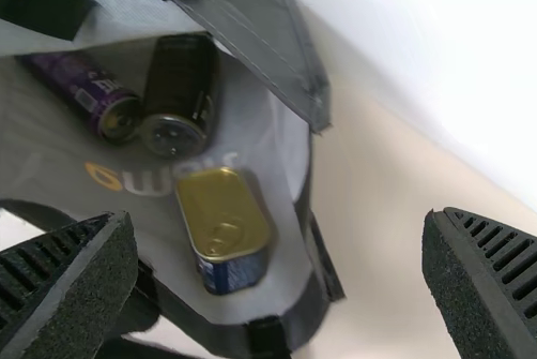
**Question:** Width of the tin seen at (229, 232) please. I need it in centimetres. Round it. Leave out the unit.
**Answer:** 6

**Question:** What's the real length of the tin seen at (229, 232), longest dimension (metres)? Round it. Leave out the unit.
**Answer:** 0.10

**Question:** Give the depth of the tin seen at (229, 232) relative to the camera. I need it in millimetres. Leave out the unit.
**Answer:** 314

